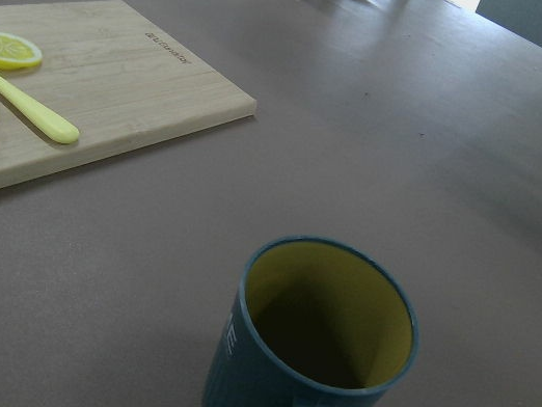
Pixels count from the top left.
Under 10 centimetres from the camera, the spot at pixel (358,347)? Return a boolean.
false
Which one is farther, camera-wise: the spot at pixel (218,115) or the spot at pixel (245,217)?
spot at pixel (218,115)
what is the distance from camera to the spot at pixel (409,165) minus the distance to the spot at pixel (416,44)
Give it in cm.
-34.8
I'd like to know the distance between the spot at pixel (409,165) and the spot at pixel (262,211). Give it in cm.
21.0
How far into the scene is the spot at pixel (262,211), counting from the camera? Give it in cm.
39.2
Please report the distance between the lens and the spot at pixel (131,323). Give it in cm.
28.1
